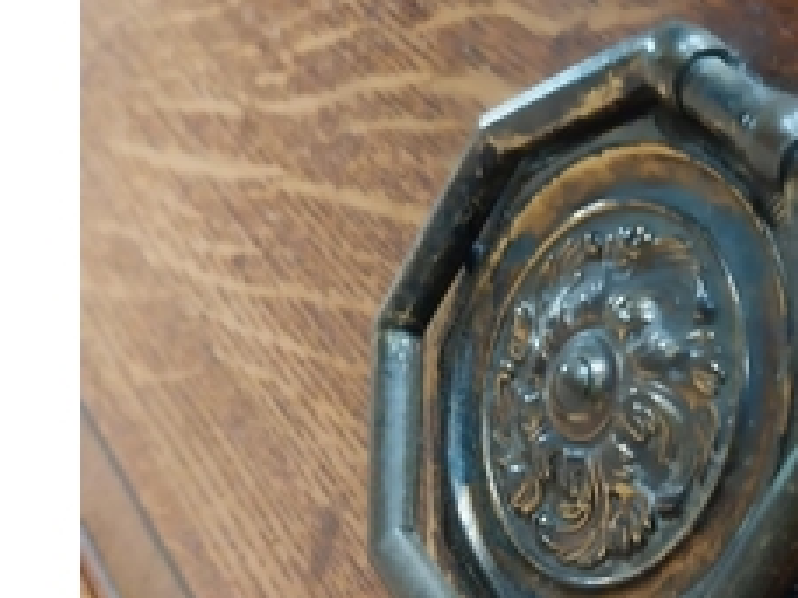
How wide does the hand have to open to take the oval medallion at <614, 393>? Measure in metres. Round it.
0.02 m

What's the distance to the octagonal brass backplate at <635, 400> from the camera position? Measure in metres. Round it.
About 0.21 m from the camera.

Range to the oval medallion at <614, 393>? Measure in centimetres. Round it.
Approximately 21 cm.

